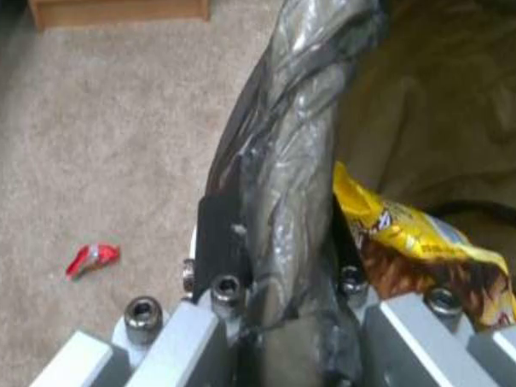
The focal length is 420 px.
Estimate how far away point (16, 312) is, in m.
0.571
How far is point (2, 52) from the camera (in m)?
0.909
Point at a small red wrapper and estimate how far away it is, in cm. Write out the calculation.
Location: (92, 259)
Edges: (67, 266), (118, 246)
Apparent size = √((118 − 67)² + (266 − 246)²) = 55 px
Real size ≈ 7.4 cm
Distance from the camera = focal length × real size ÷ apparent size = 420 × 7.4 ÷ 55 = 56.5 cm
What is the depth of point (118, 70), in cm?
86.0
